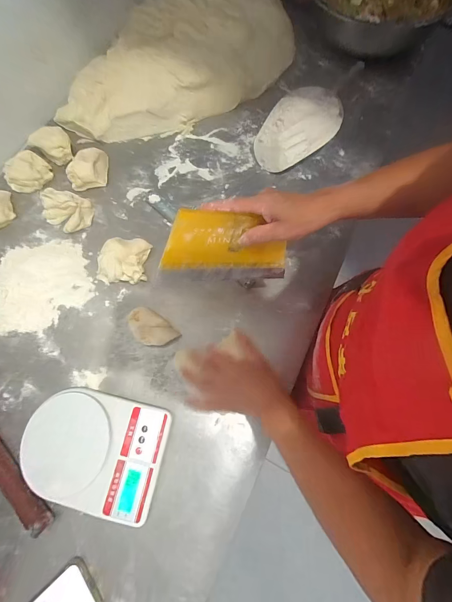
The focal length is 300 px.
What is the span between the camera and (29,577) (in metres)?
0.46

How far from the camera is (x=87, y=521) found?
477 millimetres

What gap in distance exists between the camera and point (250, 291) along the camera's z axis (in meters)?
0.57

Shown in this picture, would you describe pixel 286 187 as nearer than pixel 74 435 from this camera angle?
No

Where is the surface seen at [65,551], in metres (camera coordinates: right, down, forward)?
(-0.229, 0.348, 0.467)

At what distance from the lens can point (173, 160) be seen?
0.66 metres

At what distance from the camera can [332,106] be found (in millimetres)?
597

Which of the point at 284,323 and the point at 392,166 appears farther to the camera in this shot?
the point at 284,323

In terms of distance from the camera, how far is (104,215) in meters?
0.62

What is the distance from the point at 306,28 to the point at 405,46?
27.2 cm

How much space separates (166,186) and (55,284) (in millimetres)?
307

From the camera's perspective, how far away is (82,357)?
54.0 cm

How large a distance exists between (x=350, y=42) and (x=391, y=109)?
9.20 inches

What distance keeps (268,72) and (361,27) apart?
0.822 ft

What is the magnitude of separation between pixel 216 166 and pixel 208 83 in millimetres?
204

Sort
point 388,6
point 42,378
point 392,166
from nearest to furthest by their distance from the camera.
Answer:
1. point 392,166
2. point 42,378
3. point 388,6

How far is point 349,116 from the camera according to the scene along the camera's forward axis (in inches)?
26.52

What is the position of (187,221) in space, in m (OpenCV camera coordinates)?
(-0.049, -0.105, 0.368)

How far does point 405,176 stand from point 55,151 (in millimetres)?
692

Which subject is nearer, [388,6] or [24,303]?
[24,303]

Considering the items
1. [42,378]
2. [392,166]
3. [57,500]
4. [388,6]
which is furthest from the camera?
[388,6]

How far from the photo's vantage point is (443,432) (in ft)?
0.64

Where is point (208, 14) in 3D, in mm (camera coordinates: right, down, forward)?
(-40, -665, 609)
